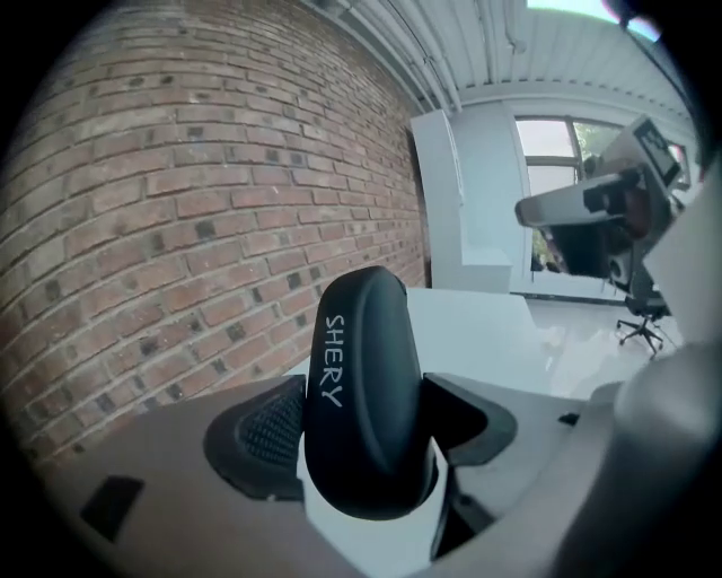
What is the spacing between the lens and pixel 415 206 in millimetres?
1166

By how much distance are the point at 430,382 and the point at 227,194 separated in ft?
1.589

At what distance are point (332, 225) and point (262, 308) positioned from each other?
34.9 cm

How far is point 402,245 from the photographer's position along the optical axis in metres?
1.003

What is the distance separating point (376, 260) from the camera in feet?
2.581

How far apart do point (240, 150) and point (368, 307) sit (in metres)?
0.499

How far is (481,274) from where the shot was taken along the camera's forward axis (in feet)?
3.583

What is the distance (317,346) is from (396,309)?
54 mm

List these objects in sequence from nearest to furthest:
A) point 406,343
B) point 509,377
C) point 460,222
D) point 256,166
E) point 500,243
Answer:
point 406,343 → point 509,377 → point 256,166 → point 460,222 → point 500,243

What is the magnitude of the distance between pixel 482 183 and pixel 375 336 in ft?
8.158

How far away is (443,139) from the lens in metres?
0.901

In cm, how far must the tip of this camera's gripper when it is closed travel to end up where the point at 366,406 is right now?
3.4

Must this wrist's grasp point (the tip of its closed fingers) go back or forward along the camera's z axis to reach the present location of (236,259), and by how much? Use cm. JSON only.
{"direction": "forward", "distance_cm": 22.1}

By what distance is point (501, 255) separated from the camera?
4.106 ft

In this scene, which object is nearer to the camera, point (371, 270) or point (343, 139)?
point (371, 270)

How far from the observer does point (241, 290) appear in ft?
1.137

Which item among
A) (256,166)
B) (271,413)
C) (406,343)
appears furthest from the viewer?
(256,166)

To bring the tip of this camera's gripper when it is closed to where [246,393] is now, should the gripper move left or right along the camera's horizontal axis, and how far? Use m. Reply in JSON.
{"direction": "left", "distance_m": 0.067}

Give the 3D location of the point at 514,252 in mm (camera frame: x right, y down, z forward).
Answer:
(1862, -462, 1668)

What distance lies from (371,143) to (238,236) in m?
0.781

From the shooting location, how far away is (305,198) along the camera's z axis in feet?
1.510

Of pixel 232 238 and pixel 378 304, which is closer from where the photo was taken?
pixel 378 304

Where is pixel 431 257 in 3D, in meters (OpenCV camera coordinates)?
(0.533, -0.251, 1.280)

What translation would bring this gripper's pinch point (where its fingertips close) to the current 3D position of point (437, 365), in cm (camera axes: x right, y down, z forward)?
(16.9, 13.0, 26.3)

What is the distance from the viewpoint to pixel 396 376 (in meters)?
0.089

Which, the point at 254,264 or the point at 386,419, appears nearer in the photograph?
the point at 386,419

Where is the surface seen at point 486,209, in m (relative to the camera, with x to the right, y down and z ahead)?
(1.507, -0.988, 1.709)
